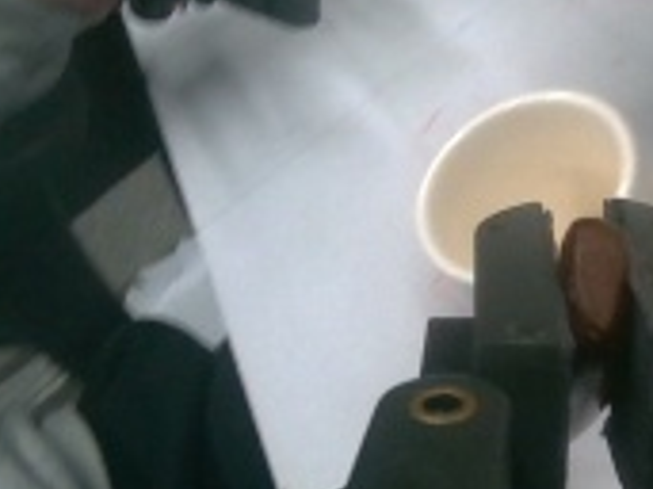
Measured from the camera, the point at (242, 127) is forty-three centimetres away.
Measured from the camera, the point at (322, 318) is thirty-three centimetres away.
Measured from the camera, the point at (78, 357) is fifty-two centimetres away.
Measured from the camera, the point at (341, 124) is thirty-nine centimetres away.
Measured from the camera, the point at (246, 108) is forty-four centimetres away.
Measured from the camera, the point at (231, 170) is forty-two centimetres away.
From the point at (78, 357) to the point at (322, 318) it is twenty-four centimetres.
